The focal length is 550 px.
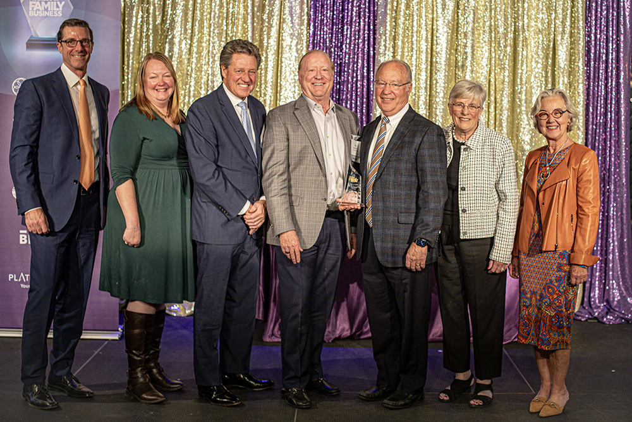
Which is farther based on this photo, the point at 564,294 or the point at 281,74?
the point at 281,74

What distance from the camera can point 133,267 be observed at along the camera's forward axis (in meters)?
2.76

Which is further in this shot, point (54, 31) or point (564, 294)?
point (54, 31)

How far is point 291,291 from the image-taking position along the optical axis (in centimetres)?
281

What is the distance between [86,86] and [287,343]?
68.7 inches

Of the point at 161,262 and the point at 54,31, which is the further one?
the point at 54,31

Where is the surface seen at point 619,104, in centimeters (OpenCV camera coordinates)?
(251, -89, 453)

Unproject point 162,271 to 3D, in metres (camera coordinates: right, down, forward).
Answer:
(-0.78, 0.30, 2.77)

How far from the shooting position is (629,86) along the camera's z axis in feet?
14.9

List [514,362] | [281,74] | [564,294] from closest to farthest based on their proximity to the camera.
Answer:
[564,294]
[514,362]
[281,74]

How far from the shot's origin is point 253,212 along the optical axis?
2738mm

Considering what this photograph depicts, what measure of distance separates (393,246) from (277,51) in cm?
248

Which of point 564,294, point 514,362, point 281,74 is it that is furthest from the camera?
point 281,74

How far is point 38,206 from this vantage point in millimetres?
2707

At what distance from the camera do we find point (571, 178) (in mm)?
2674

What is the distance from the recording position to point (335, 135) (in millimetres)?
2857

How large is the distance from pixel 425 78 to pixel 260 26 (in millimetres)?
1441

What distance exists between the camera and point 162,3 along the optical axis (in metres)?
4.59

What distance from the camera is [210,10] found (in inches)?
180

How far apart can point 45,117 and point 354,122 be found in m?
1.60

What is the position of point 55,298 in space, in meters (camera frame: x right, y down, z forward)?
(-1.37, 0.46, 2.89)

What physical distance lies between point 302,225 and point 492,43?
2.80 m

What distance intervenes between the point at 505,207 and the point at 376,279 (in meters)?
0.76
